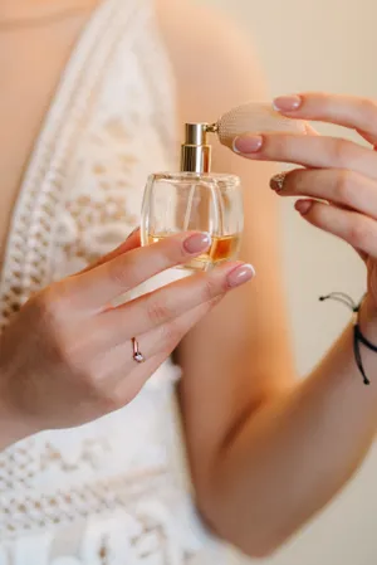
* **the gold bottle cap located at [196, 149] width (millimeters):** 14
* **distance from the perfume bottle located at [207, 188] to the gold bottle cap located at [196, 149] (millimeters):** 20
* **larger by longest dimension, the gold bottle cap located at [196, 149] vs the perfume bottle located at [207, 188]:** perfume bottle
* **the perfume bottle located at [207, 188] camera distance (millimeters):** 555
